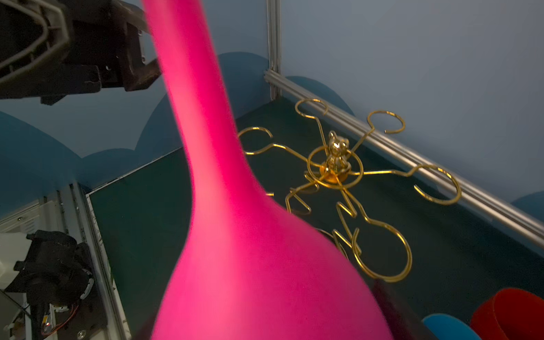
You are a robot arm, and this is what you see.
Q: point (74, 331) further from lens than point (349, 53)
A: No
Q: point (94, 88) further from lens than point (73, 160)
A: No
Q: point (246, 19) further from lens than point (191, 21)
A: Yes
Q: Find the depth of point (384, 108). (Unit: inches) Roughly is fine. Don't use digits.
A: Twenty-five inches
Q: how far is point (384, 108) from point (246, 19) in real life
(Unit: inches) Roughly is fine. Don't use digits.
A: Twenty inches
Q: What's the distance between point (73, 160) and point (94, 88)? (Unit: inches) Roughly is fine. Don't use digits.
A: Twenty-four inches
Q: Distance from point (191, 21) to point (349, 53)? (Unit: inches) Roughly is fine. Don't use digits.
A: Twenty-seven inches
